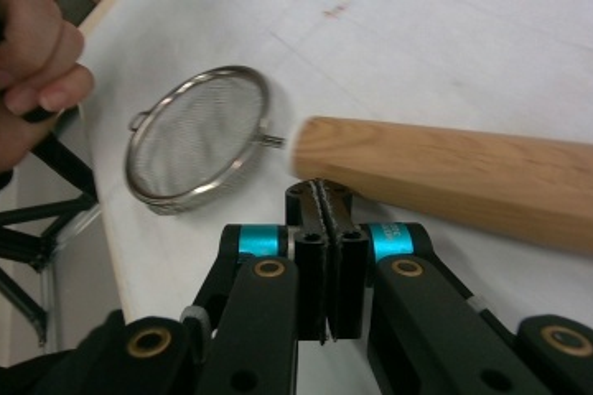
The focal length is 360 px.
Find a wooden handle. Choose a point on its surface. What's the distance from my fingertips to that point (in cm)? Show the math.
Where the fingertips would meet: pixel (306, 218), depth ~ 11.2 cm
Wooden handle: pixel (536, 190), depth ~ 7.8 cm
Forward = object depth - fingertip depth = 7.8 - 11.2 = -3.4 cm
Right of the fingertips ~ 4.8 cm
Down from the fingertips ~ -0.8 cm
Distance = sqrt(forward**2 + right**2 + down**2) = sqrt((-3.4)**2 + 4.8**2 + (-0.8)**2) = 5.9 cm
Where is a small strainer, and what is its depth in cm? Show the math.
Position in the image: (200, 137)
Edge pixels: (130, 189), (267, 92)
Size in pixels = sqrt((267 - 130)**2 + (189 - 92)**2) = 168 px
Actual size ~ 7.5 cm
Depth = focal length * actual size / size in pixels = 360 * 7.5 / 168 = 16.1 cm
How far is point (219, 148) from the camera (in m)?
0.15
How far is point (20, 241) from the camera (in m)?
1.36
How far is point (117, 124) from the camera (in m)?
0.22
